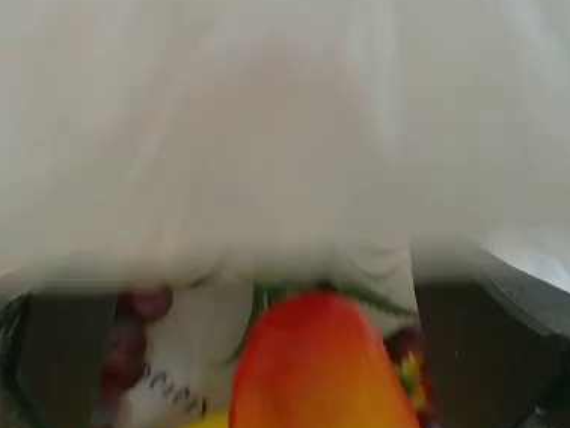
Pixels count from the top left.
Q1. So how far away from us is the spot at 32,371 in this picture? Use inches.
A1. 4.0in.

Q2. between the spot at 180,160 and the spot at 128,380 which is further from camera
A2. The spot at 180,160.

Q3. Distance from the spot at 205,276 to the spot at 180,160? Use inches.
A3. 2.2in.

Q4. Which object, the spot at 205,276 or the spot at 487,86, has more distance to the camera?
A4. The spot at 487,86.

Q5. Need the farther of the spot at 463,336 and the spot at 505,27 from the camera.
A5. The spot at 505,27.

